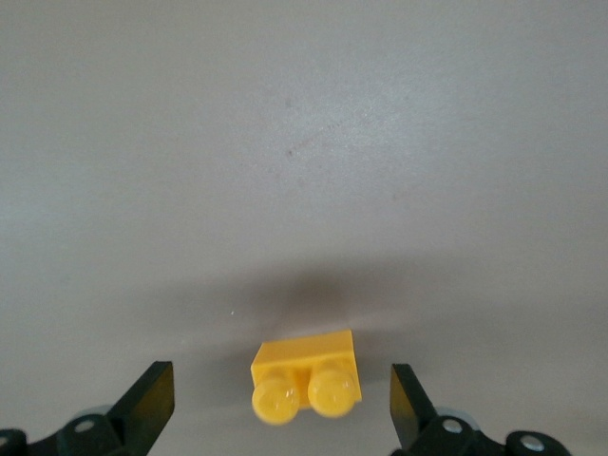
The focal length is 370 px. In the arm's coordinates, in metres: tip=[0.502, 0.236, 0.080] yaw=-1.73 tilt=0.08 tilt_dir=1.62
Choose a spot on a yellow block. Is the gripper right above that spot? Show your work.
Yellow block: at (302, 372)
Spot straight below the gripper: (301, 311)
Error right in the picture ≈ 0.004 m
Error up in the picture ≈ -0.026 m
Picture right, in the arm's axes = (cos(yaw), sin(yaw)) = (cos(-1.73), sin(-1.73)) = (-0.159, -0.987)
Picture up, in the arm's axes = (-sin(yaw), cos(yaw)) = (0.987, -0.159)
Move = error right * picture right + error up * picture up = 0.004 * (-0.159, -0.987) + (-0.026) * (0.987, -0.159) = (-0.026, 0.000) m
New position = tip + move = (0.502, 0.236) + (-0.026, 0.000) = (0.476, 0.236) m
Distance to move = sqrt((-0.026)^2 + 0.000^2) = 0.026 m
Lined up (within 0.02 m)? 0.026 >= 0.02, so no
